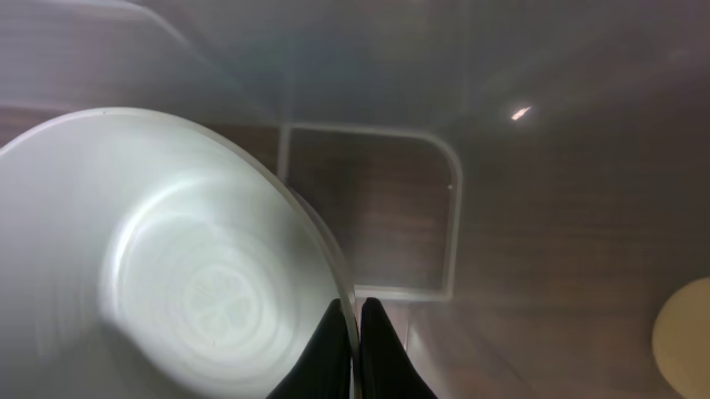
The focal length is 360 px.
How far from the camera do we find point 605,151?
160 millimetres

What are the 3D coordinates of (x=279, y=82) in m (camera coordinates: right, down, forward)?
(-0.031, -0.049, 0.151)

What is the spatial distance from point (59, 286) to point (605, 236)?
221 millimetres

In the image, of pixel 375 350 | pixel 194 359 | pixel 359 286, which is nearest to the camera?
pixel 375 350

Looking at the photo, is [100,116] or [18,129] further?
[18,129]

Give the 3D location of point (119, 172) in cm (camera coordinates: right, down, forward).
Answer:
(-8.0, -0.9, 12.3)

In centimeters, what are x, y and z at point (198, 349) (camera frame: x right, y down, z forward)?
(-5.7, 5.7, 13.4)

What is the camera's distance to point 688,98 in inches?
6.32

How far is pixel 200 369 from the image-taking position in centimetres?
13.4

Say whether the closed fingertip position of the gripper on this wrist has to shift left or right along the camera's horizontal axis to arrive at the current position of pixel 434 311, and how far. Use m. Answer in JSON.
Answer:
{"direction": "right", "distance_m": 0.037}

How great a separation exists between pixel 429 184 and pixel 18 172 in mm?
146

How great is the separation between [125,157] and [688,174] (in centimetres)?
23.3

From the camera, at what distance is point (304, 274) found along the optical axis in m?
0.129

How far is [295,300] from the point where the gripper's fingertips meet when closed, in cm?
4.1

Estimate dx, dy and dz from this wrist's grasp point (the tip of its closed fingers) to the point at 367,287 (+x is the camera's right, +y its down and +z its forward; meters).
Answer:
(0.007, 0.004, 0.063)

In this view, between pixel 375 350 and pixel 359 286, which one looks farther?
pixel 359 286

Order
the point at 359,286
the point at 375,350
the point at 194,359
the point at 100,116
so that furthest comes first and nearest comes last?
the point at 359,286
the point at 194,359
the point at 100,116
the point at 375,350

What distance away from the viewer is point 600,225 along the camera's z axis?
0.162m

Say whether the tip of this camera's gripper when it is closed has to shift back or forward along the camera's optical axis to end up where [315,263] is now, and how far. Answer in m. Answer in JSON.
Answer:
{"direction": "forward", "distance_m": 0.034}

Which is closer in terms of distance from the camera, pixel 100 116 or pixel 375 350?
pixel 375 350

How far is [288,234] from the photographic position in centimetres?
12.8

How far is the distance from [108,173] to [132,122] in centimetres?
2.3

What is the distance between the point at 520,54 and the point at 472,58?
0.072ft

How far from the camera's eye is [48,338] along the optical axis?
0.122 meters

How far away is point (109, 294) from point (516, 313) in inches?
6.64

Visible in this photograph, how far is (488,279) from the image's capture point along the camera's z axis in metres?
0.161

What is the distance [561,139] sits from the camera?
0.522 feet
